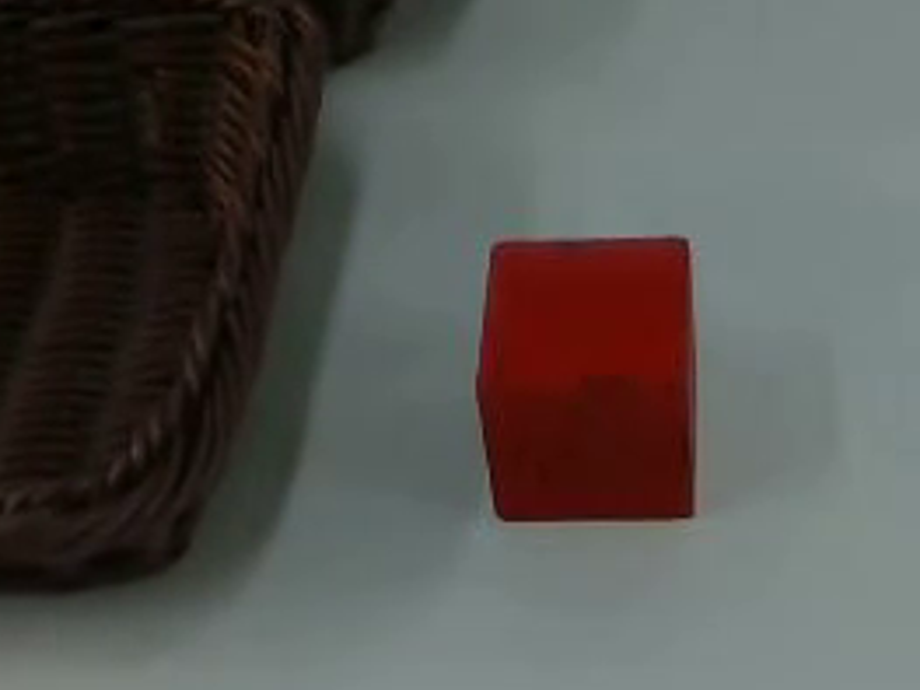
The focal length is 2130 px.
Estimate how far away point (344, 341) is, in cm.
56.4
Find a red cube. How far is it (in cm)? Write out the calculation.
Position in the image: (589, 316)
Opposite edges: (585, 243), (585, 520)
Size in the image = 520 - 243 = 277 px
Physical size ~ 6.6 cm
Depth = focal length * physical size / size in the image = 2130 * 6.6 / 277 = 50.8 cm
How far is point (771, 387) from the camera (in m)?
0.546
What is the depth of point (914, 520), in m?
0.516
